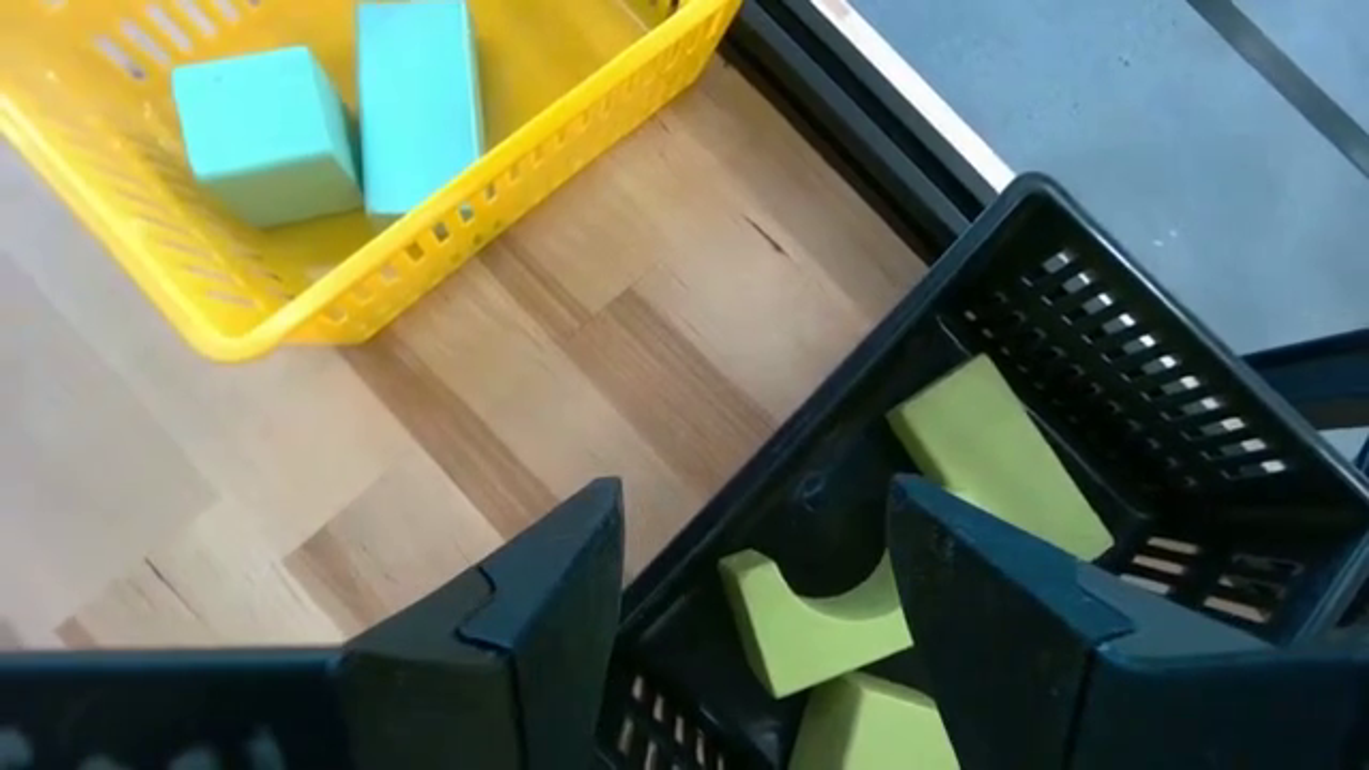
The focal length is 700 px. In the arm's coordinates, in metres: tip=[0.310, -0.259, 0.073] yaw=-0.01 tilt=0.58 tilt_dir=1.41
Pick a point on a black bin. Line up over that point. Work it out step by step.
Black bin: at (1027, 281)
Spot straight below the gripper: (738, 513)
Error right in the image ≈ 0.078 m
Error up in the image ≈ 0.059 m
Image right, in the arm's axes = (cos(yaw), sin(yaw)) = (cos(-0.01), sin(-0.01)) = (1.000, -0.010)
Image up, in the arm's axes = (-sin(yaw), cos(yaw)) = (0.010, 1.000)
Move = error right × image right + error up × image up = 0.078 × (1.000, -0.010) + 0.059 × (0.010, 1.000) = (0.079, 0.058) m
Goal = tip + move = (0.310, -0.259) + (0.079, 0.058) = (0.389, -0.201) m
Length of the move = √(0.079² + 0.058²) = 0.098 m
Already lined up (within 0.02 m)? 0.098 ≥ 0.02, so no
